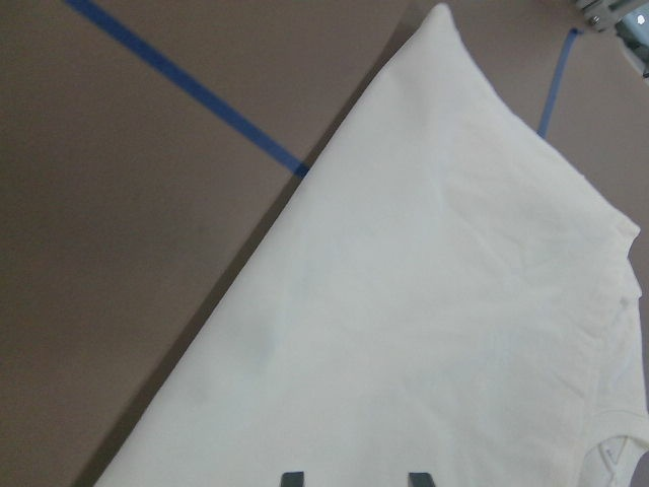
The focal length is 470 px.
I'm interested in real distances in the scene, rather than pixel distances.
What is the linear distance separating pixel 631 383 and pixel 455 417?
211 mm

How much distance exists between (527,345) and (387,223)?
14.6 centimetres

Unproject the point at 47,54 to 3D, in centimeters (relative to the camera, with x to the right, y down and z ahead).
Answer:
(-12.9, -8.9, 21.9)

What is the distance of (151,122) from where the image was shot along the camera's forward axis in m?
0.24

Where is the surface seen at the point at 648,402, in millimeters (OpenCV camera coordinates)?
(286, 138, 414)

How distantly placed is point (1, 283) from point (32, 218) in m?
0.03

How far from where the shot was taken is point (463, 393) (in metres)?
0.30

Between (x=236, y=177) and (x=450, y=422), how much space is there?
7.80 inches

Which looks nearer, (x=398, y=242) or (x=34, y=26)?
(x=34, y=26)

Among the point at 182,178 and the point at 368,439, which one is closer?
the point at 182,178

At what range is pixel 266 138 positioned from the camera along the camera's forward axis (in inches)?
10.63

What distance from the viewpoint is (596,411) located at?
0.37 metres

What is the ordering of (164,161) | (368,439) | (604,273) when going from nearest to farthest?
1. (164,161)
2. (368,439)
3. (604,273)

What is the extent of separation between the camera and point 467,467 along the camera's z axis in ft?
0.96

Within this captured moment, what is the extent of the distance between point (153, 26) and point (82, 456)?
210 mm

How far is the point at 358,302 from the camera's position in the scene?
27.9 cm

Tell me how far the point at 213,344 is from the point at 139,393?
0.129ft

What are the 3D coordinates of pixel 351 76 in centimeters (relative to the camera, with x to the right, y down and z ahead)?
(1.7, -11.3, 31.4)

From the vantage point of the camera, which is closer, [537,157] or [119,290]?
[119,290]

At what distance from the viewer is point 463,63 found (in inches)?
14.87

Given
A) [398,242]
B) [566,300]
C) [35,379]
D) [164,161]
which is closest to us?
[35,379]

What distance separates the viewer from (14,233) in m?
0.20

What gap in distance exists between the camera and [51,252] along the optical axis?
0.671 feet
